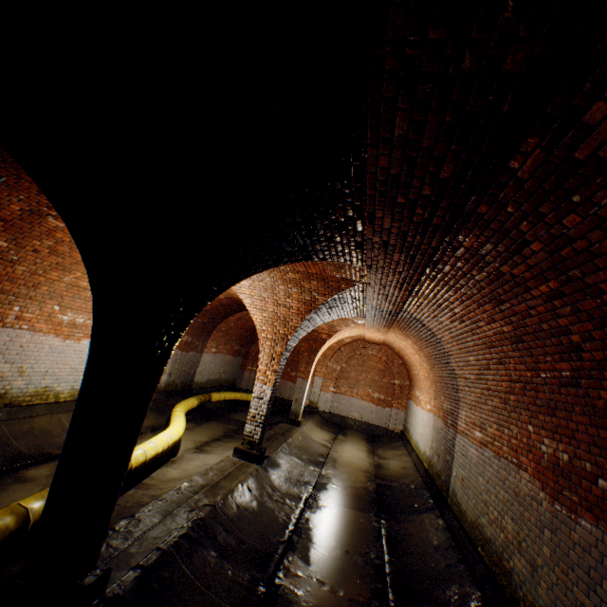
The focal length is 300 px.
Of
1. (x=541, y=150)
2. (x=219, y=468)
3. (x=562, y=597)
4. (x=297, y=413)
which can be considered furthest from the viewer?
(x=297, y=413)

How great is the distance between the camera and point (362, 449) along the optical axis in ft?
42.4

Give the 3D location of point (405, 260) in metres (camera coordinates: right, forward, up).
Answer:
(1.35, 4.03, 0.57)

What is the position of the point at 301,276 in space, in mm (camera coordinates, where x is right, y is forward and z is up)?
(-50, 6355, 566)

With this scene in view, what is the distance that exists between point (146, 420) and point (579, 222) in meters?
10.9

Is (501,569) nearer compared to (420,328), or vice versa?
(501,569)

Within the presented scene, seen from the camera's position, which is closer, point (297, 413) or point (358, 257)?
point (358, 257)

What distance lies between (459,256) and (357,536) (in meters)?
5.81

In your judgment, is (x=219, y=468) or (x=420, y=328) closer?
(x=219, y=468)

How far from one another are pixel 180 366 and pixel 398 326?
8.64 meters

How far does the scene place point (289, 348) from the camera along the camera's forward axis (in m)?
8.02

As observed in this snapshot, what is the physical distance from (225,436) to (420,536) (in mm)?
6133

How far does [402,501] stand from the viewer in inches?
311

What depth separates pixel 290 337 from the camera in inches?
298

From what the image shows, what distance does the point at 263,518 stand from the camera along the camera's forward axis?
18.3 feet

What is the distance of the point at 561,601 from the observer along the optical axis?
3168 mm

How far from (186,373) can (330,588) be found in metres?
9.96

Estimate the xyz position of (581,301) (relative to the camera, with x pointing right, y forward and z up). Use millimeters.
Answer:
(2458, 2680, 21)

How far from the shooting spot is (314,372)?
17141 mm

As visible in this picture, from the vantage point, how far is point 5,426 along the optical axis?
246 inches

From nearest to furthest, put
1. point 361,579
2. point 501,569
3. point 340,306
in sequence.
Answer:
point 501,569 → point 361,579 → point 340,306

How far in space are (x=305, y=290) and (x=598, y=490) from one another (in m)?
5.18

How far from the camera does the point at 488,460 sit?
17.7 ft
